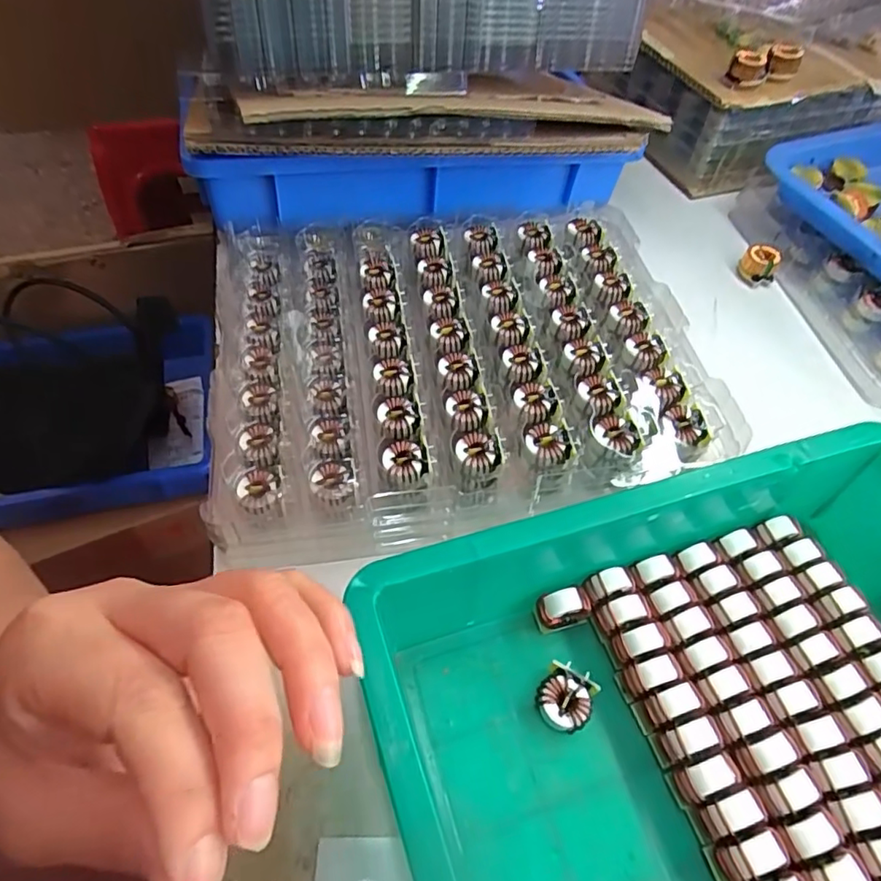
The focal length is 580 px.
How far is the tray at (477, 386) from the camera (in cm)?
37.9
